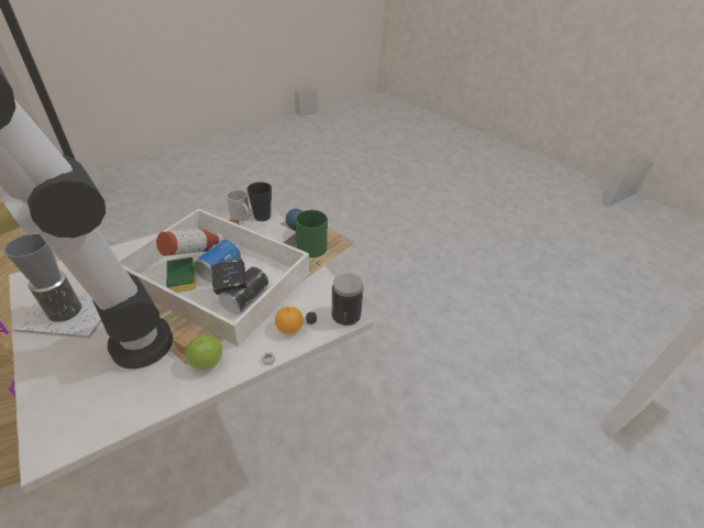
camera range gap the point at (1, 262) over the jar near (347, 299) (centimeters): 44.9
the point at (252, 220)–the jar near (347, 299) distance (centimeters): 54.7
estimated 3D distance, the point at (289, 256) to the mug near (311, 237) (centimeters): 8.4
